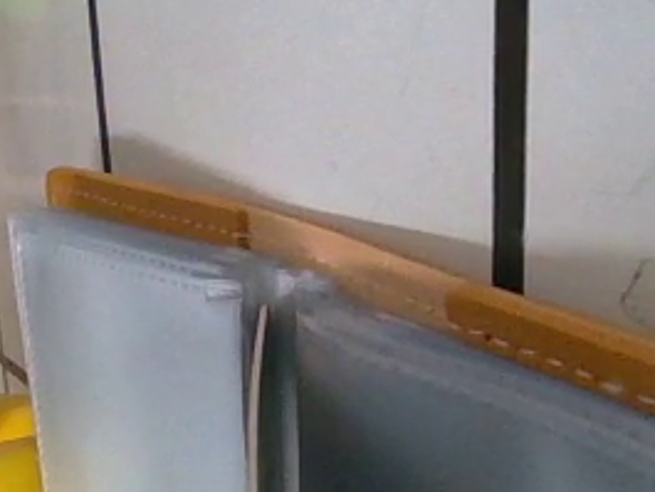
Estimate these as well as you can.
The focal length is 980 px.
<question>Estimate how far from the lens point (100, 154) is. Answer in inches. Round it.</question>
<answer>7 in</answer>
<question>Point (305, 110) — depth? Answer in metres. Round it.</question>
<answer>0.11 m</answer>
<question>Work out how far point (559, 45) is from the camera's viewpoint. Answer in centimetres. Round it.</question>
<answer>8 cm</answer>
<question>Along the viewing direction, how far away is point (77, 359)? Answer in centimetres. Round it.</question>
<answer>14 cm</answer>
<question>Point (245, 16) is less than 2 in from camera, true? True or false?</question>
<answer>false</answer>
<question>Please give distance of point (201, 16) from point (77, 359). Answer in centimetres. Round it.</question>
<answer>5 cm</answer>
